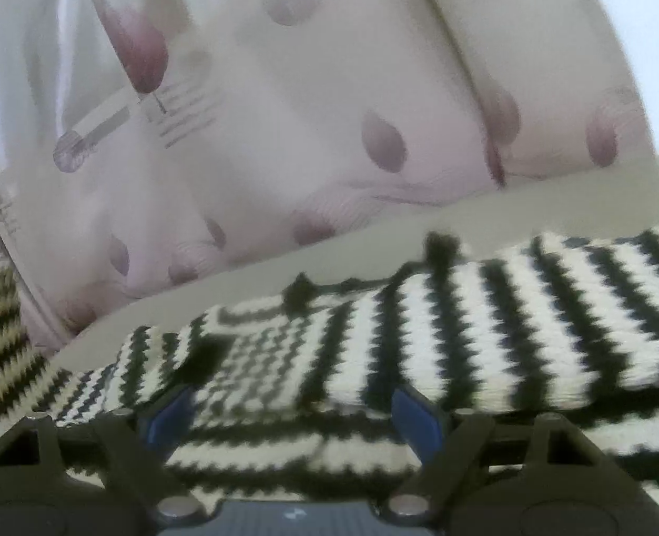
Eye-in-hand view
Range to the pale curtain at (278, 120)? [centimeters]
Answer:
49.2
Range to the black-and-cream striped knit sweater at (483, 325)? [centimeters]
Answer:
21.1
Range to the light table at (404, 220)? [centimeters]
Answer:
50.0
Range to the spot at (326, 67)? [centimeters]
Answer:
45.9
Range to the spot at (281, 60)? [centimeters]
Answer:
46.0
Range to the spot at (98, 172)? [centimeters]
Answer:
59.2
